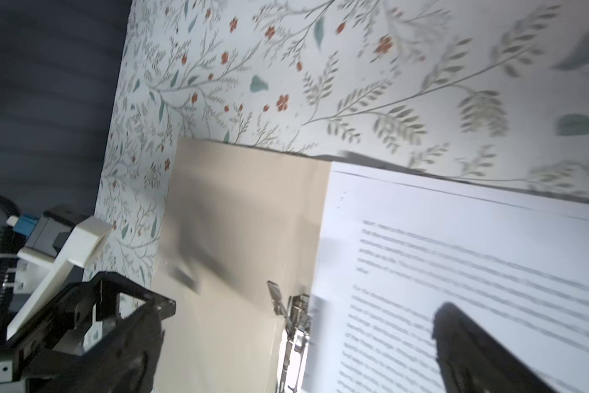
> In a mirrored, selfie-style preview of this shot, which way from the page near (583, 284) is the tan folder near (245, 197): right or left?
right
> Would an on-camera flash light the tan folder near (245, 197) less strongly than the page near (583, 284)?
yes
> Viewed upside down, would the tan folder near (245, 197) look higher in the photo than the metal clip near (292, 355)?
no
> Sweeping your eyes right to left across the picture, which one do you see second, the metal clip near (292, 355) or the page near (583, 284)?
the metal clip
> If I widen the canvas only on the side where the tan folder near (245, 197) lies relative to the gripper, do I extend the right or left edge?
left
